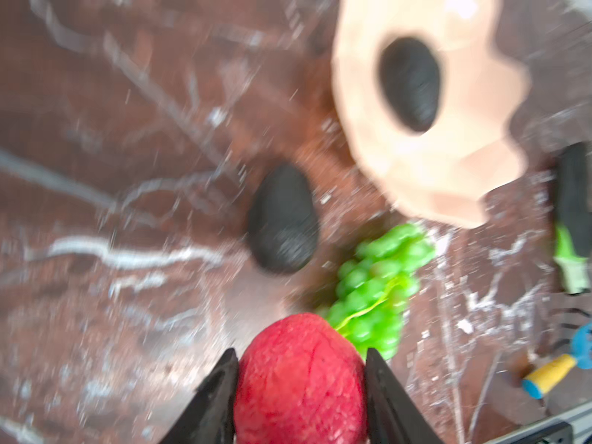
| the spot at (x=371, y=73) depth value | 26.4 centimeters |
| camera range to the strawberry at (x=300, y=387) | 7.6 centimeters |
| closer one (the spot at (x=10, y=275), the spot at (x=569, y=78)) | the spot at (x=10, y=275) |
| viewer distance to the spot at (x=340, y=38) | 20.4 centimeters |
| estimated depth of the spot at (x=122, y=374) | 19.1 centimeters |
